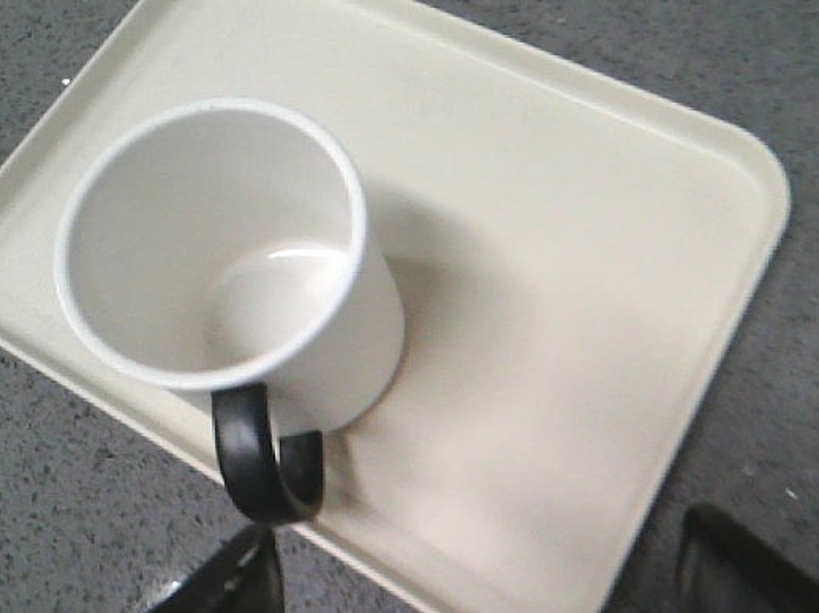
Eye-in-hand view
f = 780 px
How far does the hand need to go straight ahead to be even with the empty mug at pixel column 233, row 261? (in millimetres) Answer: That'd be 219 millimetres.
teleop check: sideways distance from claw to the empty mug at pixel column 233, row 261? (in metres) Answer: It's 0.104 metres to the left.
